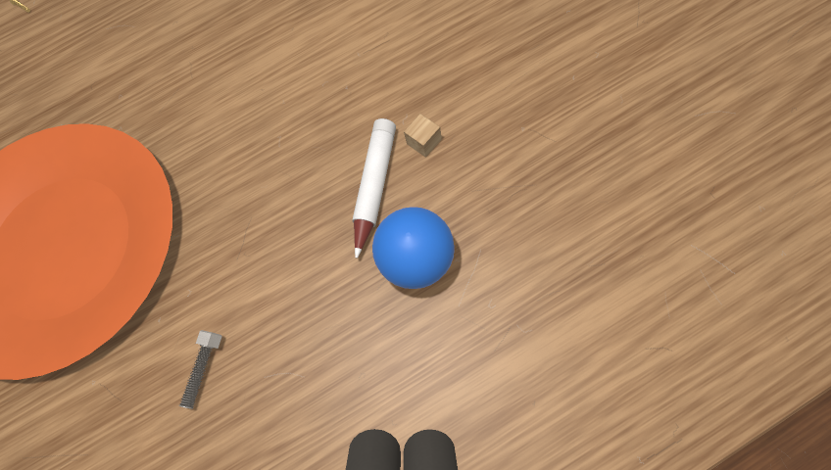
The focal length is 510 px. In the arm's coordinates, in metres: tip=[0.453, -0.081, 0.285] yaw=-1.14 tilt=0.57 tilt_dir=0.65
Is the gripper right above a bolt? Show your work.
Bolt: at (196, 376)
Where the gripper would land: (448, 427)
Offset right in the picture ≈ -0.177 m
Offset up in the picture ≈ 0.032 m
Picture right, in the arm's axes = (cos(yaw), sin(yaw)) = (cos(-1.14), sin(-1.14)) = (0.418, -0.909)
Picture up, in the arm's axes = (-sin(yaw), cos(yaw)) = (0.909, 0.418)
Move = offset right × picture right + offset up × picture up = -0.177 × (0.418, -0.909) + 0.032 × (0.909, 0.418) = (-0.045, 0.174) m
New position = tip + move = (0.453, -0.081) + (-0.045, 0.174) = (0.408, 0.093) m
Length of the move = √((-0.045)² + 0.174²) = 0.180 m
Lined up (within 0.02 m)? 0.180 ≥ 0.02, so no
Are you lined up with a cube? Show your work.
Cube: at (422, 135)
Where the gripper would land: (448, 427)
Offset right in the picture ≈ -0.016 m
Offset up in the picture ≈ 0.210 m
Picture right, in the arm's axes = (cos(yaw), sin(yaw)) = (cos(-1.14), sin(-1.14)) = (0.418, -0.909)
Picture up, in the arm's axes = (-sin(yaw), cos(yaw)) = (0.909, 0.418)
Move = offset right × picture right + offset up × picture up = -0.016 × (0.418, -0.909) + 0.210 × (0.909, 0.418) = (0.184, 0.102) m
New position = tip + move = (0.453, -0.081) + (0.184, 0.102) = (0.637, 0.021) m
Length of the move = √(0.184² + 0.102²) = 0.210 m
Lined up (within 0.02 m)? 0.210 ≥ 0.02, so no
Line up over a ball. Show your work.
Ball: at (413, 248)
Where the gripper would land: (448, 427)
Offset right in the picture ≈ -0.019 m
Offset up in the picture ≈ 0.108 m
Picture right, in the arm's axes = (cos(yaw), sin(yaw)) = (cos(-1.14), sin(-1.14)) = (0.418, -0.909)
Picture up, in the arm's axes = (-sin(yaw), cos(yaw)) = (0.909, 0.418)
Move = offset right × picture right + offset up × picture up = -0.019 × (0.418, -0.909) + 0.108 × (0.909, 0.418) = (0.090, 0.062) m
New position = tip + move = (0.453, -0.081) + (0.090, 0.062) = (0.543, -0.019) m
Length of the move = √(0.090² + 0.062²) = 0.109 m
Lined up already (within 0.02 m)? 0.109 ≥ 0.02, so no
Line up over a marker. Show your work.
Marker: at (372, 181)
Where the gripper would land: (448, 427)
Offset right in the picture ≈ -0.054 m
Offset up in the picture ≈ 0.174 m
Picture right, in the arm's axes = (cos(yaw), sin(yaw)) = (cos(-1.14), sin(-1.14)) = (0.418, -0.909)
Picture up, in the arm's axes = (-sin(yaw), cos(yaw)) = (0.909, 0.418)
Move = offset right × picture right + offset up × picture up = -0.054 × (0.418, -0.909) + 0.174 × (0.909, 0.418) = (0.136, 0.122) m
New position = tip + move = (0.453, -0.081) + (0.136, 0.122) = (0.589, 0.041) m
Length of the move = √(0.136² + 0.122²) = 0.183 m
Lined up already (within 0.02 m)? 0.183 ≥ 0.02, so no
